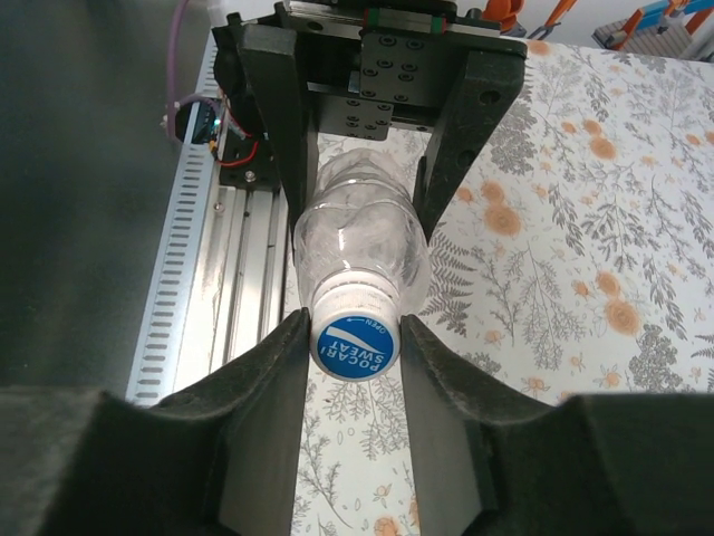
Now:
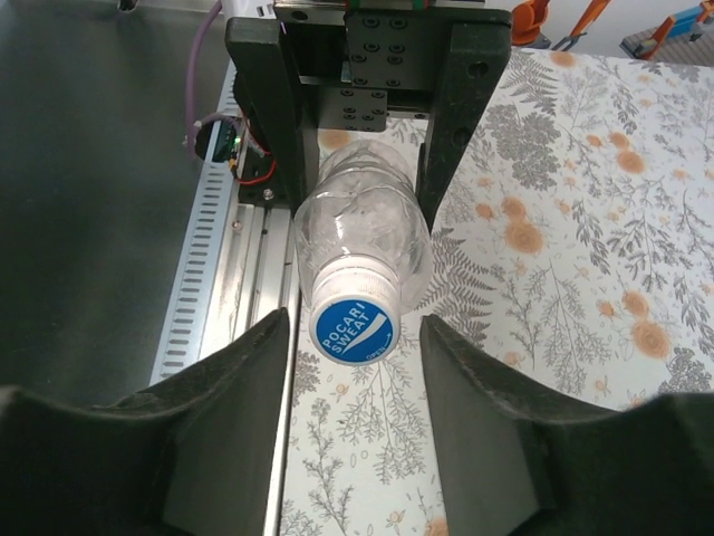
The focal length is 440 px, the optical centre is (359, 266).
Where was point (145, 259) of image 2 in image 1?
[124, 242]
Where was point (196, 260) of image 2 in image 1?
[178, 243]
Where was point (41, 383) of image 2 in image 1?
[18, 368]
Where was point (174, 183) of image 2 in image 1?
[152, 165]
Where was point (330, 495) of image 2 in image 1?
[318, 471]
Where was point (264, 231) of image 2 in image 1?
[247, 214]
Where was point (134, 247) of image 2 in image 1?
[112, 229]
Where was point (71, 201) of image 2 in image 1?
[44, 182]
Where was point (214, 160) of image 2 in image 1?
[194, 142]
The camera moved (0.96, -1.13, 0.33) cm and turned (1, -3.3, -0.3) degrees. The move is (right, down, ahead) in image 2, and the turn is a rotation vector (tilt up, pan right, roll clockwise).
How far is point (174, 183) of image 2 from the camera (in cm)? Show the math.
In image 1: (152, 165)
Lens distortion: small
Without the rotation = (152, 165) rotated by (-1, 3.3, 0.3) degrees = (183, 174)
Parallax in x = 183 − 174 = 9 px, too small to triangulate
Depth by eye ≈ 51.6 cm
